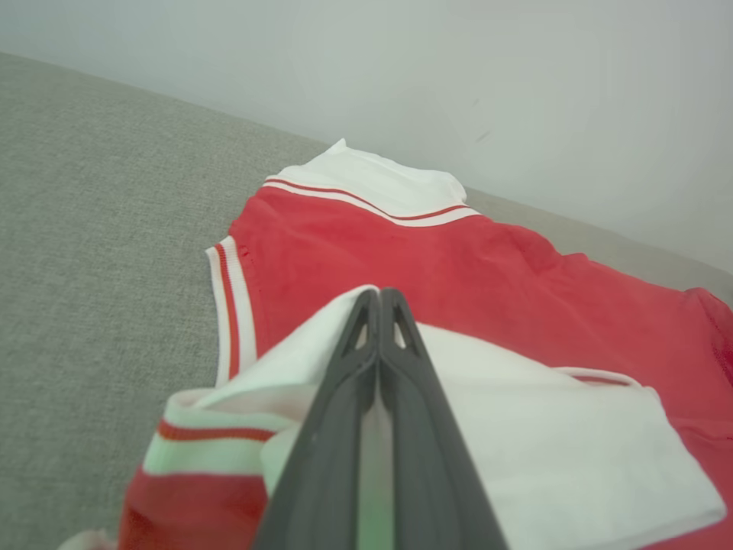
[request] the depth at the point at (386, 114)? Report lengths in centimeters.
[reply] 47.8 cm
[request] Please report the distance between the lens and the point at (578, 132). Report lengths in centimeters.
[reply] 50.8 cm
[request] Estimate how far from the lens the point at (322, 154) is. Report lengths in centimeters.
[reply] 30.5 cm
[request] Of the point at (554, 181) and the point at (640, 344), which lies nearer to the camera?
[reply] The point at (640, 344)
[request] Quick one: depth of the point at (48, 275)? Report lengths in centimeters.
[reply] 15.2 cm
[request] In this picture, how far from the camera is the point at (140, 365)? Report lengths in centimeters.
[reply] 14.1 cm
